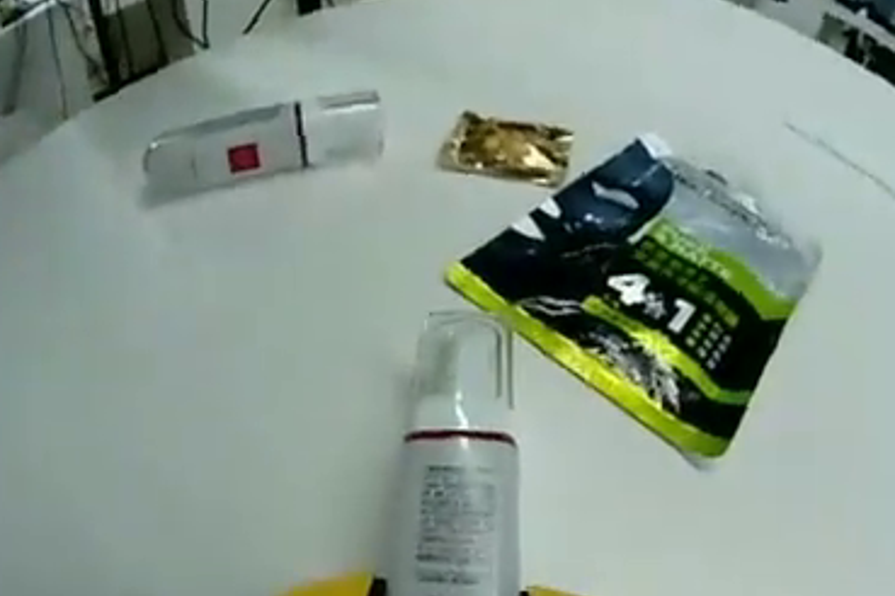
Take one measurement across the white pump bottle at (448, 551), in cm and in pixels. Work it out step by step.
Physical size: about 2.8 cm
Edge pixels: (389, 549), (518, 555)
Apparent size = sqrt((518 - 389)^2 + (555 - 549)^2) = 129 px
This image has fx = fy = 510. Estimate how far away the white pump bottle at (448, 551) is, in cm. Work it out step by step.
Depth = focal length * physical size / apparent size = 510 * 2.8 / 129 = 11.1 cm
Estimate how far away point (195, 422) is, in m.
0.152
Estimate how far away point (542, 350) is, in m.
0.173
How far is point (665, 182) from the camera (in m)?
0.233
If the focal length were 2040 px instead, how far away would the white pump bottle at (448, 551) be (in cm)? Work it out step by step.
Depth = focal length * physical size / apparent size = 2040 * 2.8 / 129 = 44.3 cm
